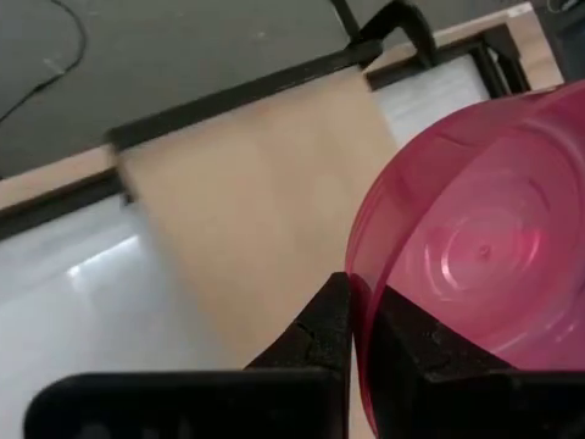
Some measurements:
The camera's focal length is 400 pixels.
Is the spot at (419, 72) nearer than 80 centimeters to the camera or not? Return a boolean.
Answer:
True
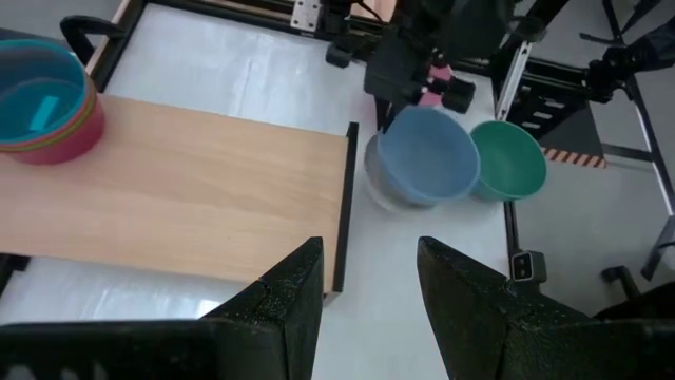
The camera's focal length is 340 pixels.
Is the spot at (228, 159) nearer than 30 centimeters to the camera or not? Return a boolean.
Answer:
False
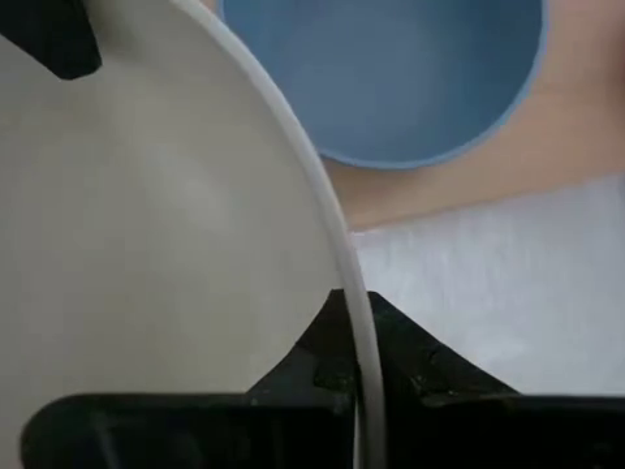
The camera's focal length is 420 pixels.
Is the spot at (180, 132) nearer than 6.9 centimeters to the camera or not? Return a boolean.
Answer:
False
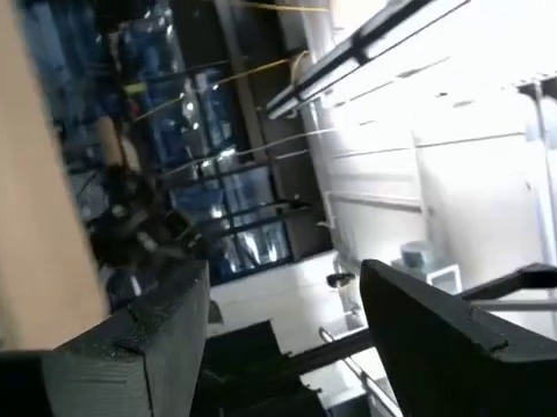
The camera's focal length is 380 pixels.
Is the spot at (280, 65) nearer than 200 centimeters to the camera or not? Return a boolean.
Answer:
False
